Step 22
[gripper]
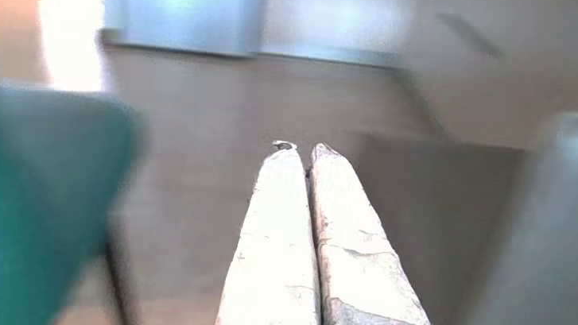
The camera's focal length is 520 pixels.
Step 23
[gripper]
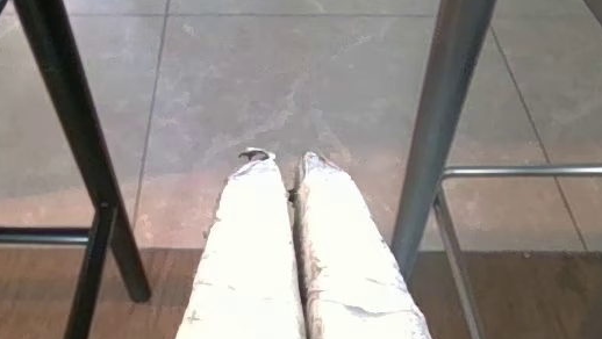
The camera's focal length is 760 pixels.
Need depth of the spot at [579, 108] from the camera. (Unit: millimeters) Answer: 1276 mm
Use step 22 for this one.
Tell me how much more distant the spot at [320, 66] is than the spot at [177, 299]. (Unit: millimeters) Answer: 1328 mm
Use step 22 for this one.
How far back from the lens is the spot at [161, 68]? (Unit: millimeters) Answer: 2260 mm
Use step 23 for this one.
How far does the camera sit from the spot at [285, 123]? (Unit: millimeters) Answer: 1214 mm
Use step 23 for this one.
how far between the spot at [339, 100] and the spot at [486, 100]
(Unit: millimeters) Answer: 242 mm
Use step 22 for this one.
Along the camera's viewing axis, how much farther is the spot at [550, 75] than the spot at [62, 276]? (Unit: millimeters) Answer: 935 mm
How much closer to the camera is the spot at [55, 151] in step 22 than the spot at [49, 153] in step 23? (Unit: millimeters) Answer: 584 mm
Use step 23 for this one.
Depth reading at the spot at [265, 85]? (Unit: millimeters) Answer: 1287 mm
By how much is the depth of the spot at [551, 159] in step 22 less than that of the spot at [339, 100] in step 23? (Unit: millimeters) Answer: 918 mm
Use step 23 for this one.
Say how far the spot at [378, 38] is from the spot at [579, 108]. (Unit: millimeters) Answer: 361 mm
